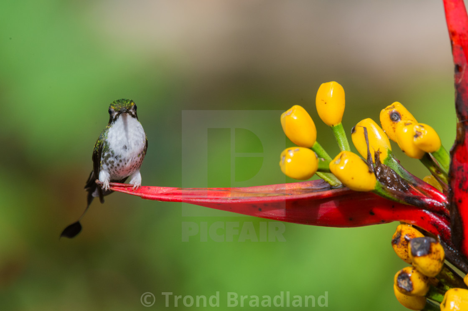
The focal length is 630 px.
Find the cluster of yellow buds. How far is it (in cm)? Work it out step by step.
Pixel: (362, 143)
Opposite edges: (288, 137), (447, 154)
Apparent size = sqrt((447 - 288)**2 + (154 - 137)**2) = 160 px
Real size ~ 8.1 cm
Distance from the camera = focal length * real size / apparent size = 630 * 8.1 / 160 = 31.9 cm
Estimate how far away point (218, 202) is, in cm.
34.2
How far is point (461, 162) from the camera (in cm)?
29.8
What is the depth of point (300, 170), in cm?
30.4
